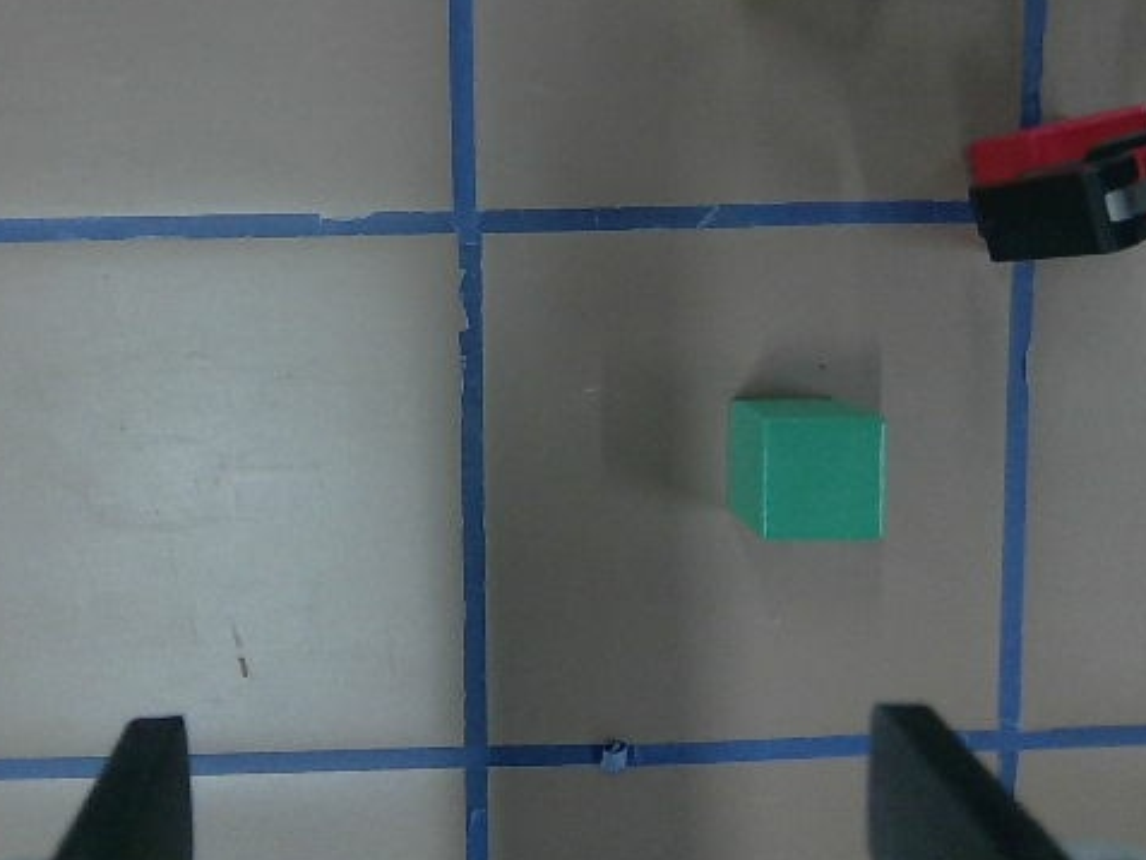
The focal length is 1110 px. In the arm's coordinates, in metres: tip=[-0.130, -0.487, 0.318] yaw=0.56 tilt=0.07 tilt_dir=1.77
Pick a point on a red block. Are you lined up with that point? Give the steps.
Red block: pixel (1000, 157)
Spot straight below the gripper: (452, 431)
Gap right in the picture ≈ 0.225 m
Gap up in the picture ≈ 0.110 m
Picture right, in the arm's axes = (cos(yaw), sin(yaw)) = (cos(0.56), sin(0.56)) = (0.847, 0.531)
Picture up, in the arm's axes = (-sin(yaw), cos(yaw)) = (-0.531, 0.847)
Move = gap right × picture right + gap up × picture up = 0.225 × (0.847, 0.531) + 0.110 × (-0.531, 0.847) = (0.132, 0.213) m
Target = tip + move = (-0.130, -0.487) + (0.132, 0.213) = (0.002, -0.274) m
Length of the move = √(0.132² + 0.213²) = 0.251 m
Lined up (within 0.02 m)? 0.251 ≥ 0.02, so no
